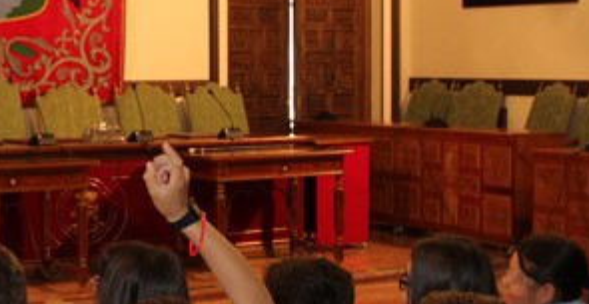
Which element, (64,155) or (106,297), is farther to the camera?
(64,155)

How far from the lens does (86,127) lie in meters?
10.3

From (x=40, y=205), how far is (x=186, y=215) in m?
6.95

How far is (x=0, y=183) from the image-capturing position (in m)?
8.52

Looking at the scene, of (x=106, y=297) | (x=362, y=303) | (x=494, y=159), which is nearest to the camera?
(x=106, y=297)

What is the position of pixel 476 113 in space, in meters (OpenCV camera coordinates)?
(1.42, -0.30, 11.43)

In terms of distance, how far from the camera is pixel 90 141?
31.7ft

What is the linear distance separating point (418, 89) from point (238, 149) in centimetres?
289

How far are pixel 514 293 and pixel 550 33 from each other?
24.6ft

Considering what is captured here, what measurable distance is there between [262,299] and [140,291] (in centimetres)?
61

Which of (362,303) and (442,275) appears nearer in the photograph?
(442,275)

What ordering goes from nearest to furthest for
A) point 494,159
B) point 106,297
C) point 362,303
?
point 106,297 → point 362,303 → point 494,159

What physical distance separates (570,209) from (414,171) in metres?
1.83

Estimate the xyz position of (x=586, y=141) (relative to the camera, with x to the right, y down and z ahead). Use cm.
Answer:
(205, -8, 1031)

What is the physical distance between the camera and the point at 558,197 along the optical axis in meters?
9.48

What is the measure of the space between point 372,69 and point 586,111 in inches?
97.7

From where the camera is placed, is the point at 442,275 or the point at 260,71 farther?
the point at 260,71

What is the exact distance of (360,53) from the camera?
40.7ft

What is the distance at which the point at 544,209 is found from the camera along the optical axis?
963 cm

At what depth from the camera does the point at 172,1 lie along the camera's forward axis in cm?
1123

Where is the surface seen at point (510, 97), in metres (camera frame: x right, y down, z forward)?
(1.68, -0.43, 11.41)

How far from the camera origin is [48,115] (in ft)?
33.6

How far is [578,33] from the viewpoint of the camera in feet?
35.7
